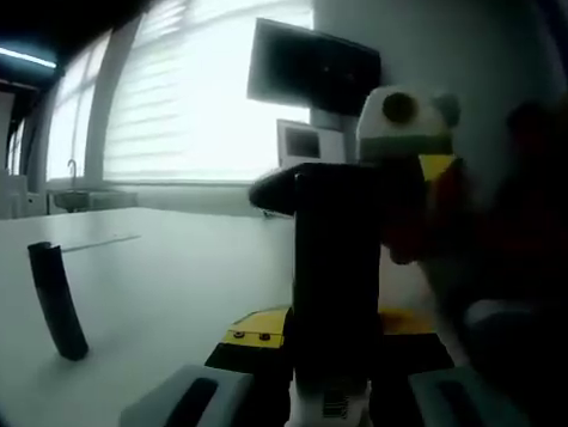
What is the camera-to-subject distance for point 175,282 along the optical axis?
29.8cm

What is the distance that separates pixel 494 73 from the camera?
820 millimetres

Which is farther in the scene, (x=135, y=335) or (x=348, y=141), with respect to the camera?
(x=348, y=141)

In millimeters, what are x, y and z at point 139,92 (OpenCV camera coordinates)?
(-1230, -954, 1663)

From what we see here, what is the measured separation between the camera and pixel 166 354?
154 mm

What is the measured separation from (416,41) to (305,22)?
668 mm

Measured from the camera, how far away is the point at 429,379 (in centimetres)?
5.4

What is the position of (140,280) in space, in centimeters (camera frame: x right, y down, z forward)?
(-19.3, 8.8, 28.9)

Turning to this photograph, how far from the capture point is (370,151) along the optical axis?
0.192m

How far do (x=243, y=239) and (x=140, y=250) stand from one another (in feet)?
0.775

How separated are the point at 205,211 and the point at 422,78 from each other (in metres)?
1.407

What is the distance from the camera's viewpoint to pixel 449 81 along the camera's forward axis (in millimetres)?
937

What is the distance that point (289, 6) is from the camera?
1223 millimetres

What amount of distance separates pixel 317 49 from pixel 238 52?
707 millimetres

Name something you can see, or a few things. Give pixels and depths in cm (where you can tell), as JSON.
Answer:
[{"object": "white table", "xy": [156, 282], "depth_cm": 29.0}, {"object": "tall black cosmetic bottle", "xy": [336, 269], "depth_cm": 9.2}, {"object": "black cylinder", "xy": [56, 300]}]

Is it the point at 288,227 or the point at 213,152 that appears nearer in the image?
the point at 288,227

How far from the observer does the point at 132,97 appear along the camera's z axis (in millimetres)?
1698

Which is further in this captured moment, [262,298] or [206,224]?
[206,224]
